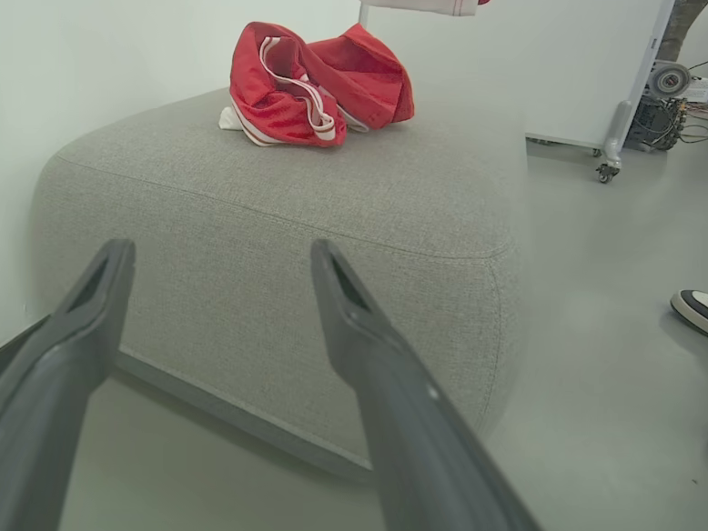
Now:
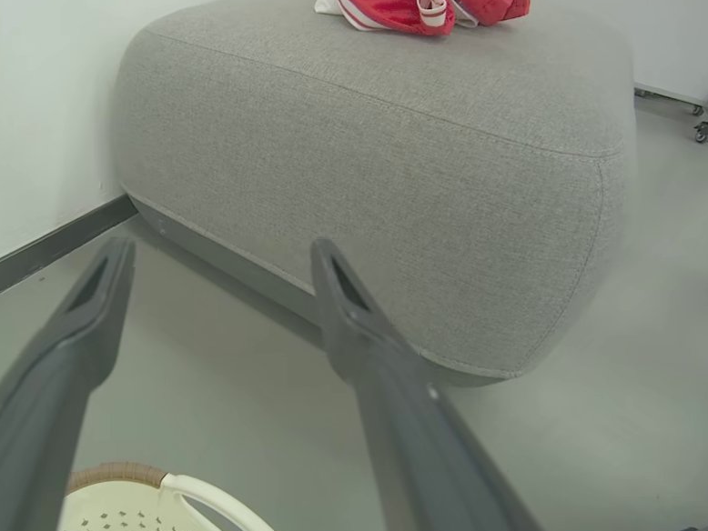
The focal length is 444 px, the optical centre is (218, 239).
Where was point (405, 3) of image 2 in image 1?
[298, 119]
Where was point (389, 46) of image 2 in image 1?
[287, 161]
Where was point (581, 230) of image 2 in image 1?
[485, 330]
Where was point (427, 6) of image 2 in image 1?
[318, 123]
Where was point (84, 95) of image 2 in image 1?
[3, 220]
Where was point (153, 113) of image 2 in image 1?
[71, 236]
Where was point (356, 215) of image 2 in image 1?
[276, 330]
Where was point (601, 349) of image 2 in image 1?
[545, 411]
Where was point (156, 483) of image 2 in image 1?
out of view
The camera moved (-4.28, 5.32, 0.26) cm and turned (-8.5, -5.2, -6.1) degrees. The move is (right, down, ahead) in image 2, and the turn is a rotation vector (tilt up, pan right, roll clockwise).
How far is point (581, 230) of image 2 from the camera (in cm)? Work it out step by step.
Same point in image 1: (485, 330)
Lens distortion: too large to triangulate
Estimated depth ≈ 33.6 cm
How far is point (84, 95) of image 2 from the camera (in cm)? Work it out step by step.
Same point in image 1: (3, 220)
Lens distortion: small
Corrected for the turn = (3, 220) rotated by (8.5, 5.2, 6.1) degrees = (53, 135)
Shift in y = 135 − 95 = 40 px
Pixels from centre = 135 − 239 = -104 px
Depth = (focal length × move down − pixels from centre × move ahead) / shift = (444 × 5.32 − (-104) × 0.26) / 40 = (2362.08 − (-27.04)) / 40 = 2389.12 / 40 = 59.7 cm
